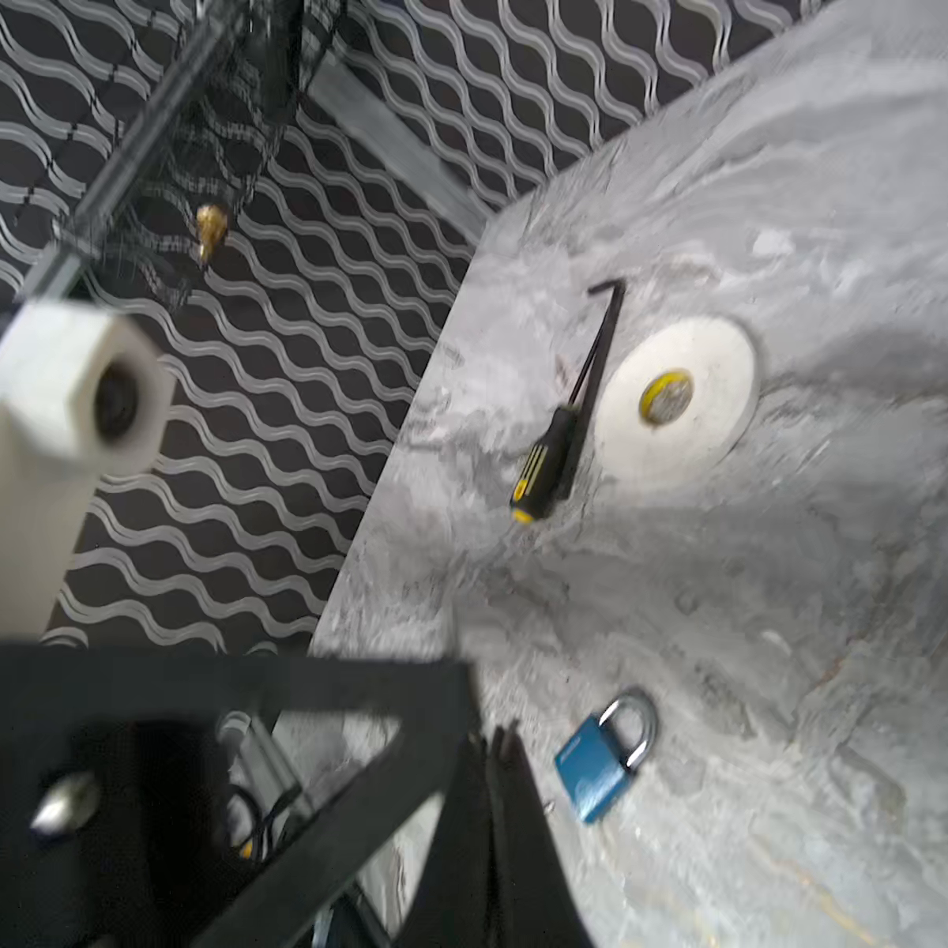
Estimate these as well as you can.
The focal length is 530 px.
Prompt: Roughly how long would you say the blue padlock at pixel (593, 768) is? Measure in cm. No need to be exact. Spell it out.
Response: six centimetres

Prompt: What depth would a depth sensor at the camera report for the screwdriver at pixel (546, 475)? Measure in cm. No need to be exact. Spell it out.
Response: forty centimetres

Prompt: Tell me which of the white tape roll at pixel (678, 396) and the blue padlock at pixel (593, 768) is more distant from the lens.
Response: the white tape roll

